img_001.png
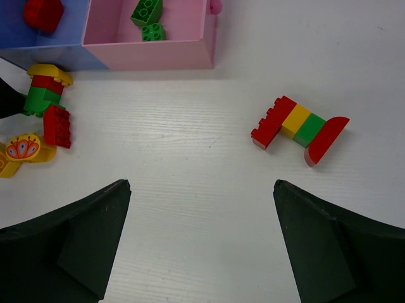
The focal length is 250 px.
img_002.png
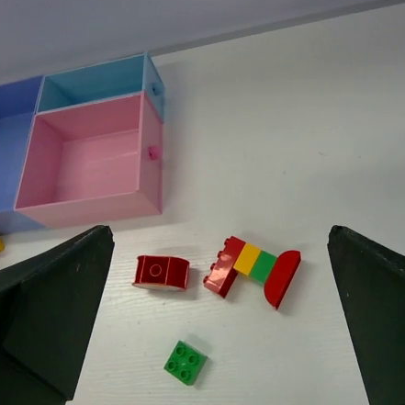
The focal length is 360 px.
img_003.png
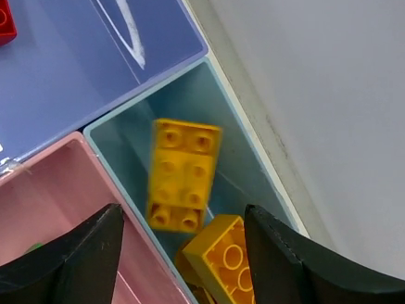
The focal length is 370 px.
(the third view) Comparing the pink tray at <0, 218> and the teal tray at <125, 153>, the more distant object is the teal tray.
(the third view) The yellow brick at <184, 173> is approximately 3.1 cm in width.
